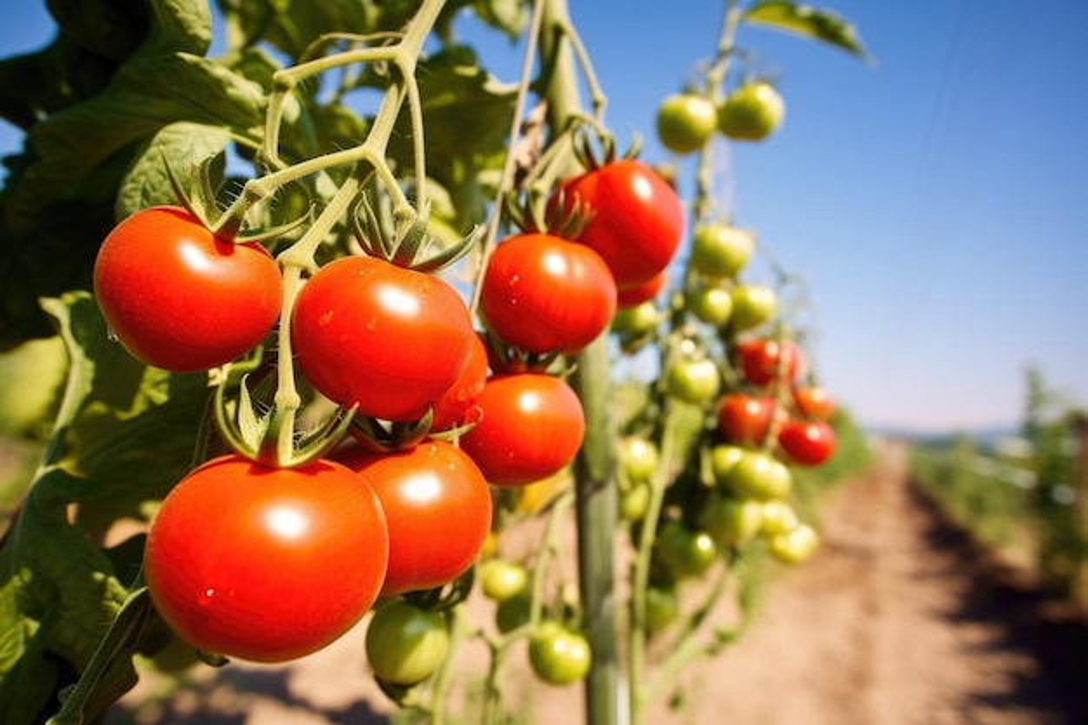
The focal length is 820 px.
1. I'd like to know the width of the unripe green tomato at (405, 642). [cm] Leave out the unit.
3.6
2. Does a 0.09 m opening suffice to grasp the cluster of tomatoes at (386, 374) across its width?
Nope.
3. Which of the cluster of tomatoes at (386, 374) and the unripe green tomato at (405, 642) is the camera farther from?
unripe green tomato
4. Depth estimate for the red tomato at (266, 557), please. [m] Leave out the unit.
0.211
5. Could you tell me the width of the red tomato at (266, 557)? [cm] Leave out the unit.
6.3
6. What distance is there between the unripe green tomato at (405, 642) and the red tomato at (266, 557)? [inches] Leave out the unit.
6.3
